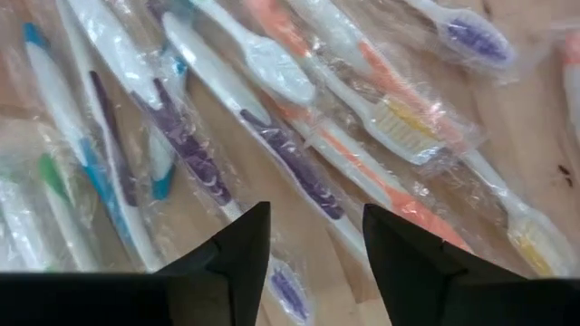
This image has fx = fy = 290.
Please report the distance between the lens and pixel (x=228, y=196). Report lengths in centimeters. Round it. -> Estimated at 14 centimeters.
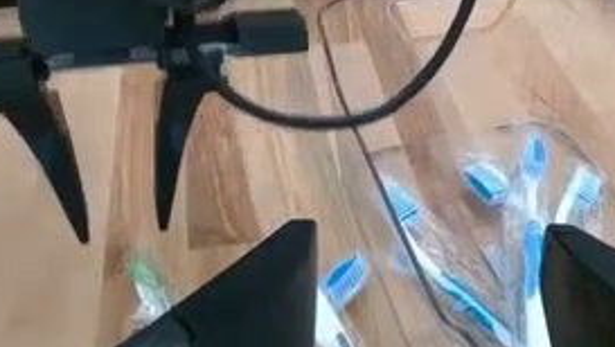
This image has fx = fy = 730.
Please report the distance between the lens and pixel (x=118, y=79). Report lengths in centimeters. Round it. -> Estimated at 52 centimeters.
